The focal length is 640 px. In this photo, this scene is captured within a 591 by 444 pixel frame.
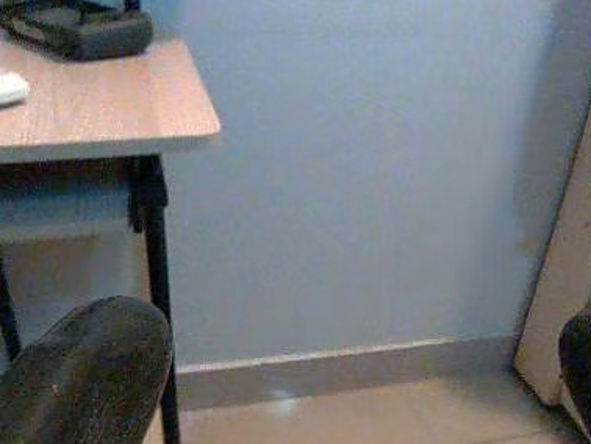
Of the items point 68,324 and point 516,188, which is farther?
point 516,188

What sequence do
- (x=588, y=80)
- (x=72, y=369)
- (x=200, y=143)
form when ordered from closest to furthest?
(x=72, y=369), (x=200, y=143), (x=588, y=80)

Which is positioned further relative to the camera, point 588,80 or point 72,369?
point 588,80

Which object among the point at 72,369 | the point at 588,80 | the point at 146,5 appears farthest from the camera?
the point at 588,80

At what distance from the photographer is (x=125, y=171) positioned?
52.9cm

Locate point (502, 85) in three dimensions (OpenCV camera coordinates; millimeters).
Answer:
(302, -198, 931)

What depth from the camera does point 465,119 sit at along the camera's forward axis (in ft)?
3.10

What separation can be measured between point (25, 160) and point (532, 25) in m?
0.73

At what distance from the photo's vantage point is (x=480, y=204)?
40.23 inches

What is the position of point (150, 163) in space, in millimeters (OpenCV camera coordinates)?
(-117, -47, 526)

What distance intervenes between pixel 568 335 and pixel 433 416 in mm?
1065

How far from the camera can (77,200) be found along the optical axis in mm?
492

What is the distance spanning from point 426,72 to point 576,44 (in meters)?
0.23

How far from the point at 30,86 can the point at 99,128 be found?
0.12 meters

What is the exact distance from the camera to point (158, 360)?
93mm

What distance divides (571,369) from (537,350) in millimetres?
1118

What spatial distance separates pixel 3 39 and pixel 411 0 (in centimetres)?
49.6

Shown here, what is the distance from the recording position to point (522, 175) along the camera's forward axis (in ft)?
3.32

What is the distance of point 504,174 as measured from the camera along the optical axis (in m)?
1.00

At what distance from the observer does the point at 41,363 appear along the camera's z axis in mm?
75

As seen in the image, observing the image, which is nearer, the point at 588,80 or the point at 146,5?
the point at 146,5

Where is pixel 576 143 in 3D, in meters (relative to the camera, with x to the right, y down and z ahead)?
(0.445, -0.125, 1.004)

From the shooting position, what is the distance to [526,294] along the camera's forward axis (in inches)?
44.84
